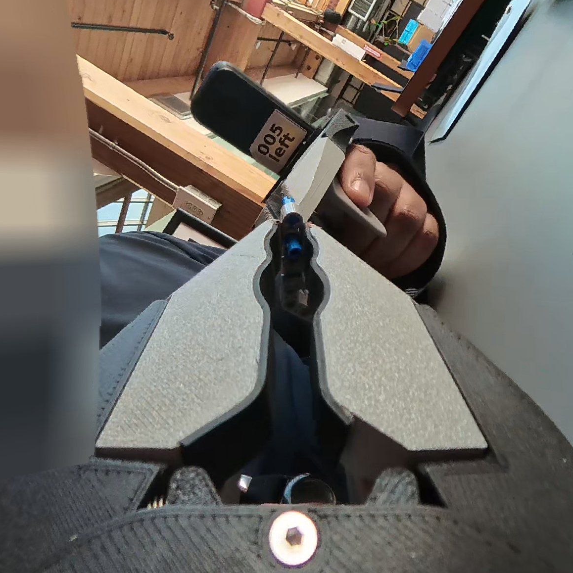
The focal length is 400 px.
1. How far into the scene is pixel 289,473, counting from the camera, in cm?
About 23.2 cm.
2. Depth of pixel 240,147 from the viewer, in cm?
About 28.7 cm.
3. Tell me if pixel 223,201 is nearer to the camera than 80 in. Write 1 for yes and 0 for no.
1
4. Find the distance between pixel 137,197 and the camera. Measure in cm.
About 479.5 cm.
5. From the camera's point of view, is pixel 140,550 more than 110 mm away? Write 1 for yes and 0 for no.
0
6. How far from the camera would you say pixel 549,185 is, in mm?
About 209 mm.
